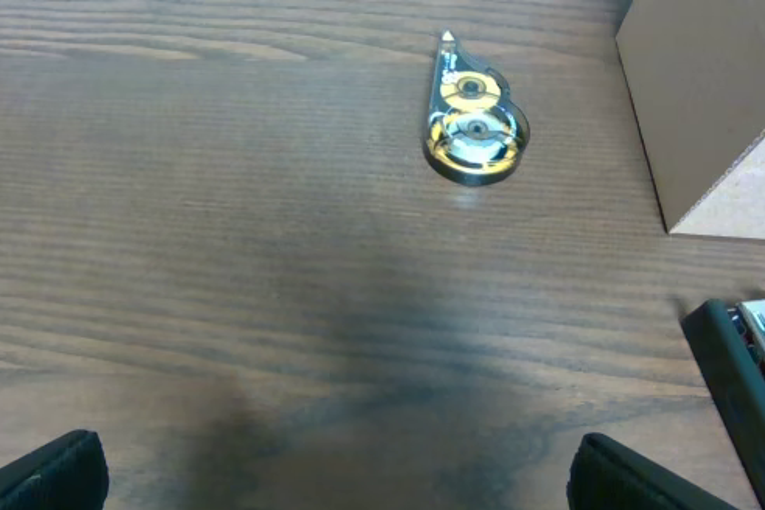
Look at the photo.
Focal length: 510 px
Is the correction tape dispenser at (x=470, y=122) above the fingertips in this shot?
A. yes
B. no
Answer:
A
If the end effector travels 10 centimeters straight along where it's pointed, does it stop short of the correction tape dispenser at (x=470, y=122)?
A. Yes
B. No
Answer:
A
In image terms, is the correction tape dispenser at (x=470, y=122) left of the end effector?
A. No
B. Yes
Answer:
A
